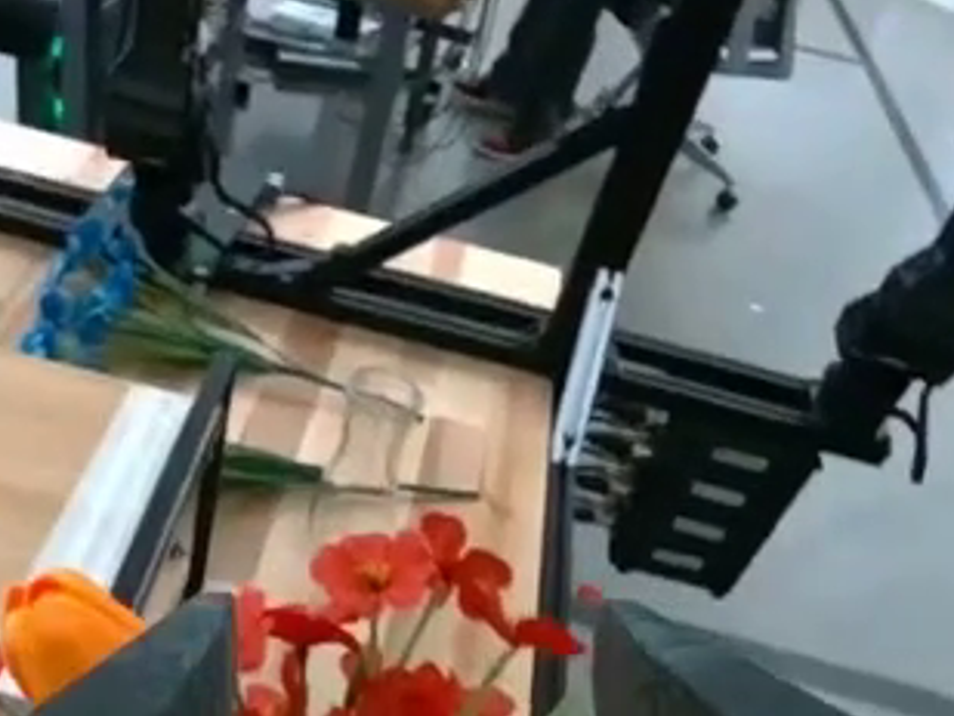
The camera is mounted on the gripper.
**More than 5.4 cm wide: is that true of the orange flower near [375, 566]? Reply YES or NO.**
NO

